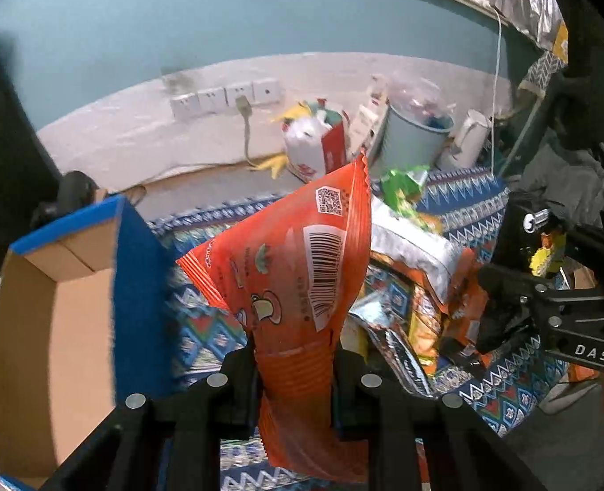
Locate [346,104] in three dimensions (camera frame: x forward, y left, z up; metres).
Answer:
(0.854, -0.160, 0.495)

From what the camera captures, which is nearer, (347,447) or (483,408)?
(347,447)

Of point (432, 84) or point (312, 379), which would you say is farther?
point (432, 84)

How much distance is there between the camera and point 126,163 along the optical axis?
78.0cm

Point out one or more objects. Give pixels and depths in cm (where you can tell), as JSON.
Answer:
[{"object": "blue-edged cardboard box", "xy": [50, 314]}, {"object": "orange snack packet", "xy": [293, 297], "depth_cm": 8.2}]

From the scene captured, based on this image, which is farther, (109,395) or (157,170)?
(157,170)

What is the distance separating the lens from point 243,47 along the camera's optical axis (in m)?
0.61

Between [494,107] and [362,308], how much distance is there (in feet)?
4.41

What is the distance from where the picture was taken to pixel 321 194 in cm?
9.2

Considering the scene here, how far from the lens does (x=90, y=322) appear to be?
26.8 centimetres

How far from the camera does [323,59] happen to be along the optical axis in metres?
0.70

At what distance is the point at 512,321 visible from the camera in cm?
12.8

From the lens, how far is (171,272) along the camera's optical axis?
0.964 feet

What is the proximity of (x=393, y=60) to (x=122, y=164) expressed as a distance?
39.57 inches

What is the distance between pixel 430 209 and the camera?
0.39 metres

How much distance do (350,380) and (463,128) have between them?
1.16 metres

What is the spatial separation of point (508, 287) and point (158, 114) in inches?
35.81

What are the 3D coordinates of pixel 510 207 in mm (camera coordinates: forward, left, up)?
(120, -119, 23)
